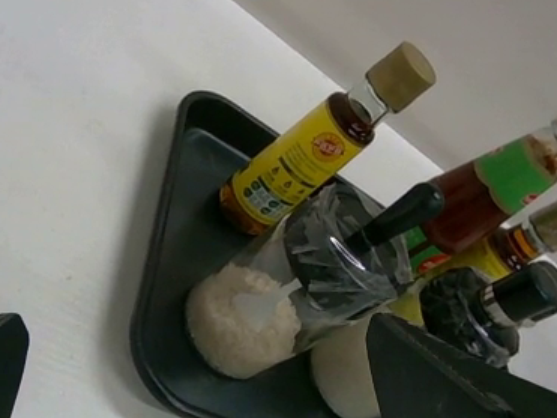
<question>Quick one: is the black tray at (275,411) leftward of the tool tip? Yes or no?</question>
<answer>no</answer>
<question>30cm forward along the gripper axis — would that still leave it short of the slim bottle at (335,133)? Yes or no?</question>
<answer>no</answer>
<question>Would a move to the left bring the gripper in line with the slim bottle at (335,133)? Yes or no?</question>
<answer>no</answer>
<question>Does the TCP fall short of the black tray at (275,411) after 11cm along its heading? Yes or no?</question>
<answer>no</answer>
